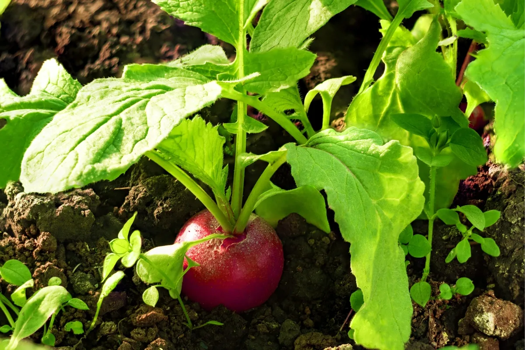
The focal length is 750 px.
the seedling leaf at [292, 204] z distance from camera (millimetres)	273
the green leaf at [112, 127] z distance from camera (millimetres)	209
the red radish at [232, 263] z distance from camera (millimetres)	262
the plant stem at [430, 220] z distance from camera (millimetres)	263
